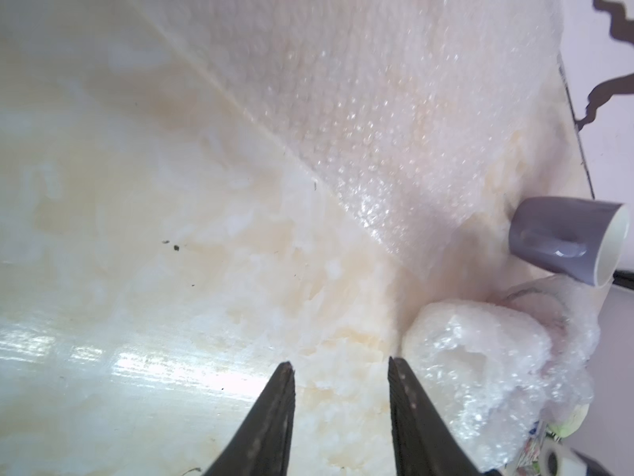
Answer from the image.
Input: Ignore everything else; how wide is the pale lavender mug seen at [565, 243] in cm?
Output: approximately 8.0 centimeters
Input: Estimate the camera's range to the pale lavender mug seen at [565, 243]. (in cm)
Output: approximately 27.7 centimeters
